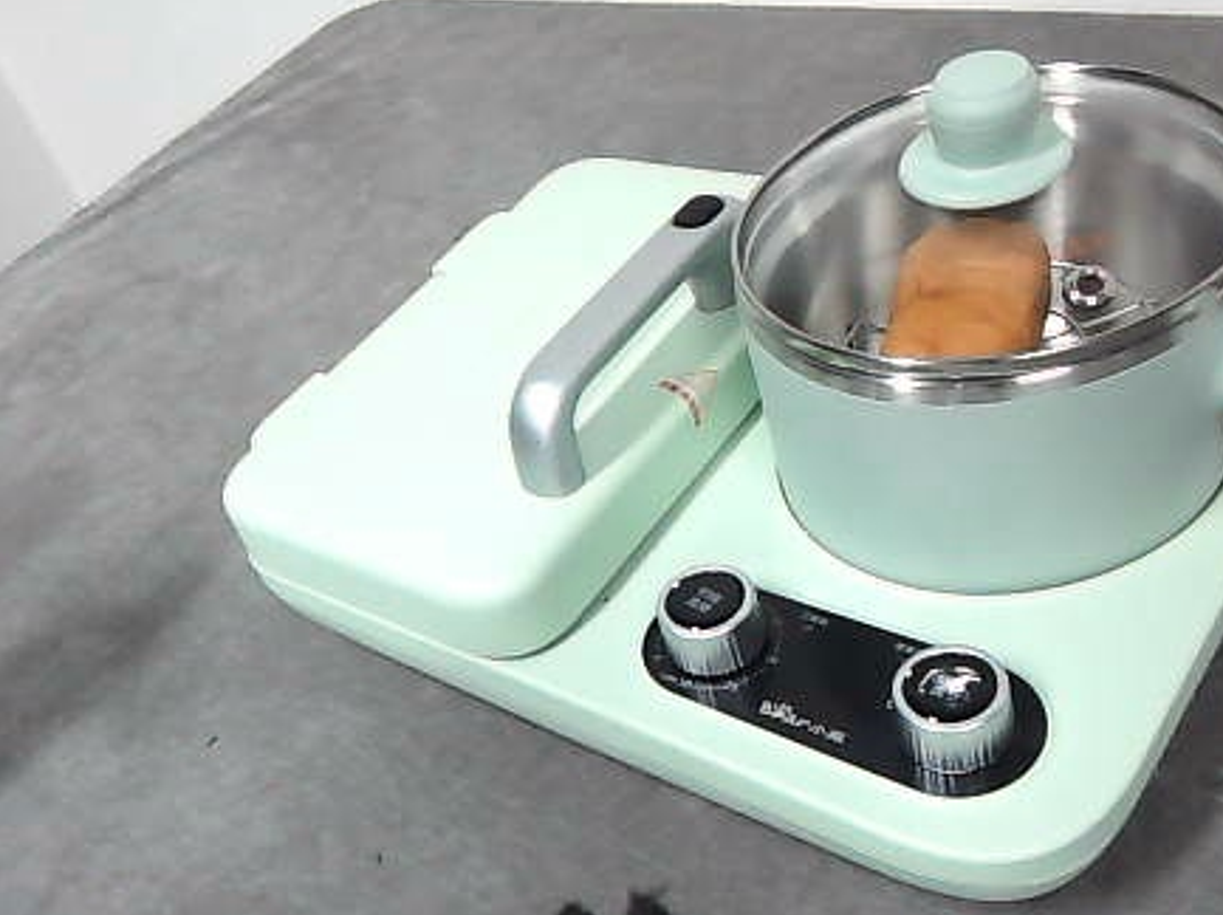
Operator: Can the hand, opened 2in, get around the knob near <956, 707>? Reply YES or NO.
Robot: YES
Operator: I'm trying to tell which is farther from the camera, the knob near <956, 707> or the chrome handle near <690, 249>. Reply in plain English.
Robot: That's the chrome handle.
